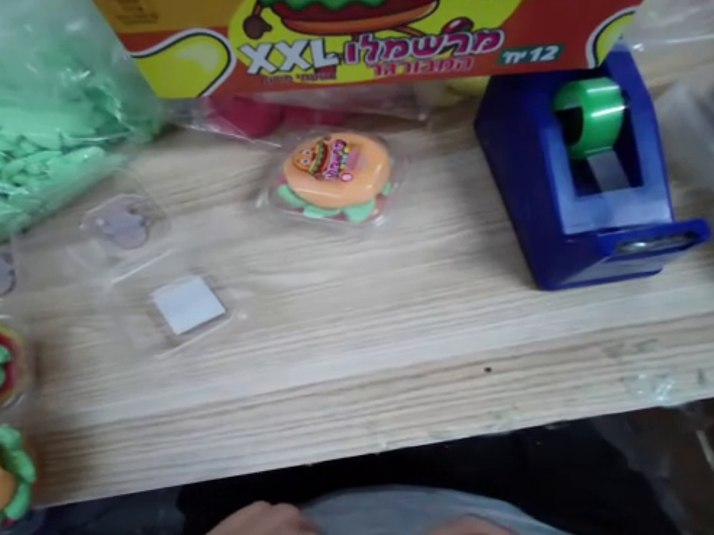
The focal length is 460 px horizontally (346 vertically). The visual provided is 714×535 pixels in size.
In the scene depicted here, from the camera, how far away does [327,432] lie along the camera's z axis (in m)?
0.25

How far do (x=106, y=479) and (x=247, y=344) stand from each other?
0.14 meters

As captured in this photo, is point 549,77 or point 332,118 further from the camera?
point 332,118

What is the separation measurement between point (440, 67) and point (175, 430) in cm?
28.4

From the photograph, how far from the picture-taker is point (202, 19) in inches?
6.80

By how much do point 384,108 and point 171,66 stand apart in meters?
0.13

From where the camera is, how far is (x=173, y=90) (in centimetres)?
20.9

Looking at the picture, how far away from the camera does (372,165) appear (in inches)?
10.18

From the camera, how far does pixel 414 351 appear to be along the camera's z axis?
0.863 feet

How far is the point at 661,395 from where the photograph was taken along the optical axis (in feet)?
0.80

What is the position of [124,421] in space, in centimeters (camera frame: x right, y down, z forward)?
(-14.4, 12.7, 25.9)

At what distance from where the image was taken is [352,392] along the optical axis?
0.26 m

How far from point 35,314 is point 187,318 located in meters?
0.11

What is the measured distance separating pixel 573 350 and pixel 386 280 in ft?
0.37

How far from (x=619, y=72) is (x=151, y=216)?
279 mm

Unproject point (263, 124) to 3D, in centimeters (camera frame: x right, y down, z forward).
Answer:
(-6.4, -12.6, 31.4)

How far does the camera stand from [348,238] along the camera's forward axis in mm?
293

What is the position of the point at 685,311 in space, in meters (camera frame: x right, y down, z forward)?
(0.173, 0.033, 0.261)

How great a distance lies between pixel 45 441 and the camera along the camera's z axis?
25.8 centimetres
